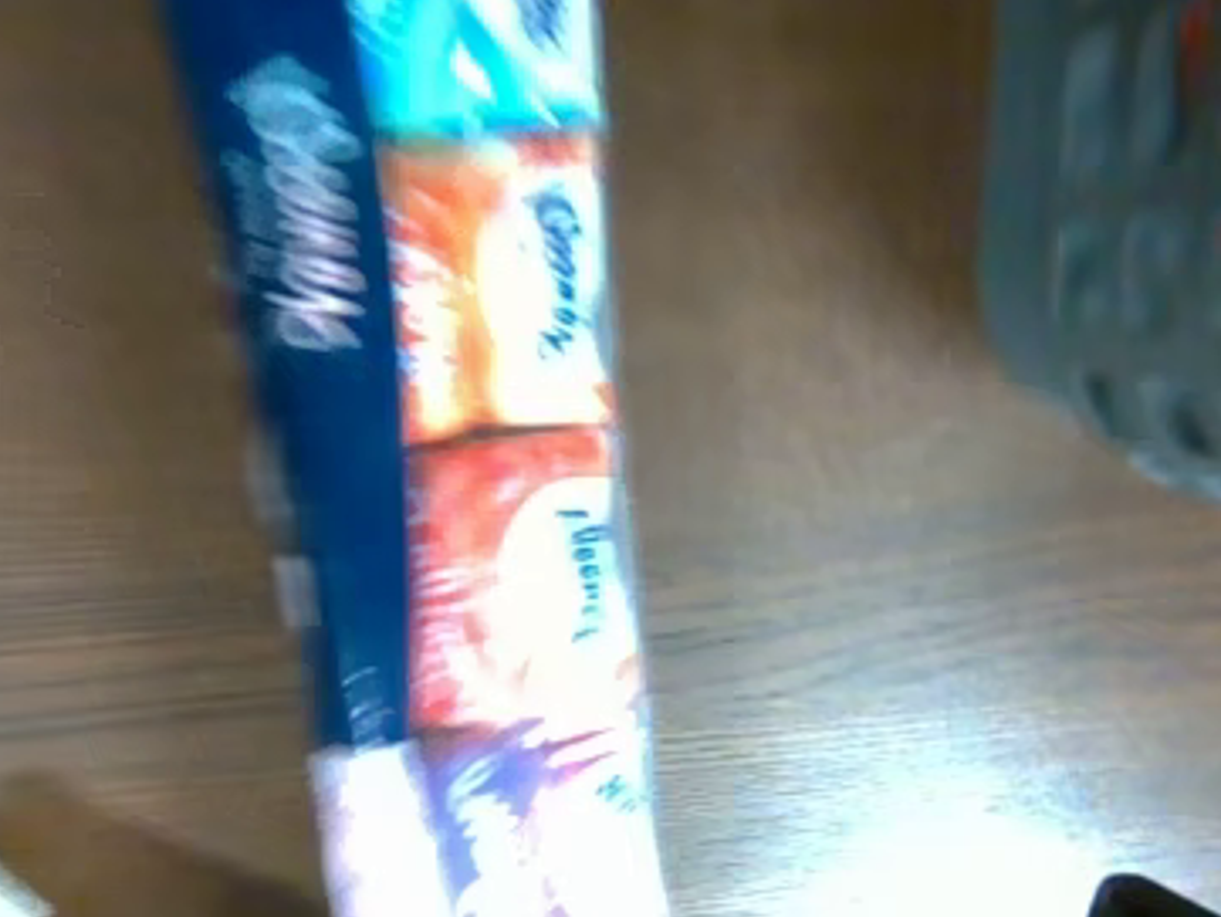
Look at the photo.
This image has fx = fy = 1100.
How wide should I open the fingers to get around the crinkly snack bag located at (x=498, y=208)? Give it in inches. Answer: 1.6 in
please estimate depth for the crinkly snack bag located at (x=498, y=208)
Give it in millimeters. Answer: 198 mm
